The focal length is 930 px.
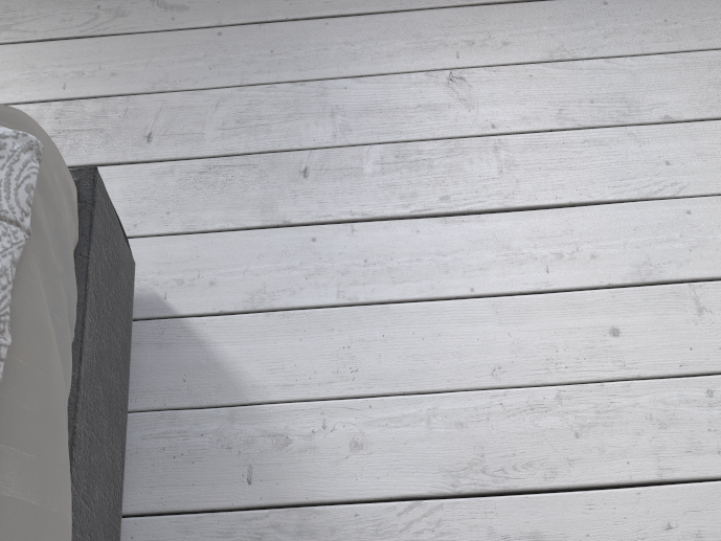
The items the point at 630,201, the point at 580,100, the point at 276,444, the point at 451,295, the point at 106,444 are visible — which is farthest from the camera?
the point at 580,100

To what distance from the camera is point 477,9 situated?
1967 millimetres

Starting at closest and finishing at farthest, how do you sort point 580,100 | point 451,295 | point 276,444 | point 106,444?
point 106,444 < point 276,444 < point 451,295 < point 580,100

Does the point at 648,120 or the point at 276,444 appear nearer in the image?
the point at 276,444

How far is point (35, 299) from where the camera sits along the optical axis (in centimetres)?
105

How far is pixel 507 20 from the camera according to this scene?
195 centimetres

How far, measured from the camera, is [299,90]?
1.86m

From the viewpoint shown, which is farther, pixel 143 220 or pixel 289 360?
pixel 143 220

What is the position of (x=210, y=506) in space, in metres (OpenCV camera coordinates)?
(-0.23, 0.37, 1.41)

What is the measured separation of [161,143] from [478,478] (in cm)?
88

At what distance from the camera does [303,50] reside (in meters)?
1.91

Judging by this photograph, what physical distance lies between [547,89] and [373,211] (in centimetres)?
45

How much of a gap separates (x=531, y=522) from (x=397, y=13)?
1.09m

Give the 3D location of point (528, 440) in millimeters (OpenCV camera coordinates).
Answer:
(263, 266, 1469)

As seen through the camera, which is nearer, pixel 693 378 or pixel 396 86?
pixel 693 378

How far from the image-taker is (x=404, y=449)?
146 cm

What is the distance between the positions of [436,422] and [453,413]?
0.10 ft

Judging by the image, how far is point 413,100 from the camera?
1.84 meters

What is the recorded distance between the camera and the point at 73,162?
177cm

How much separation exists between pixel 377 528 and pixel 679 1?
1.27 m

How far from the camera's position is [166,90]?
1861mm

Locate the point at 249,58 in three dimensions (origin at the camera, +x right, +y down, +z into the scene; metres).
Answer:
(-0.23, -0.44, 1.91)

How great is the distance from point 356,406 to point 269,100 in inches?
26.6
